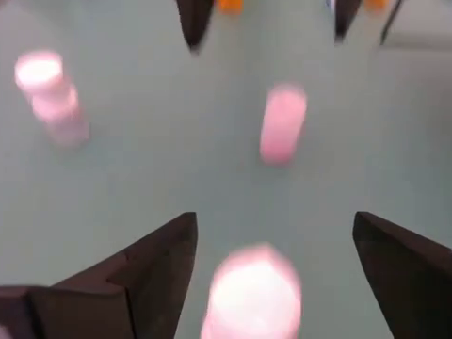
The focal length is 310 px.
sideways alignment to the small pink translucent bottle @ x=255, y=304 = left: 6 millimetres
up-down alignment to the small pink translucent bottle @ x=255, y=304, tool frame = down: 40 millimetres
